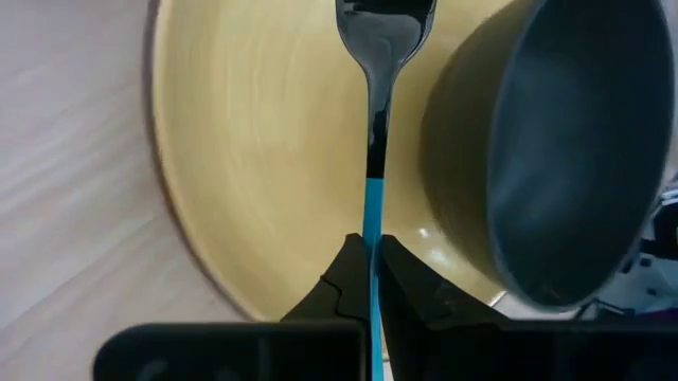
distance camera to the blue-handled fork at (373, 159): 101 millimeters.
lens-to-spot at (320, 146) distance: 164 millimeters.
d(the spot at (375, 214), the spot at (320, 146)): 71 millimeters.
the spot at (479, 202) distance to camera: 123 millimeters.
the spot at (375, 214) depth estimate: 103 millimeters.
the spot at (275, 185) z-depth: 154 millimeters.
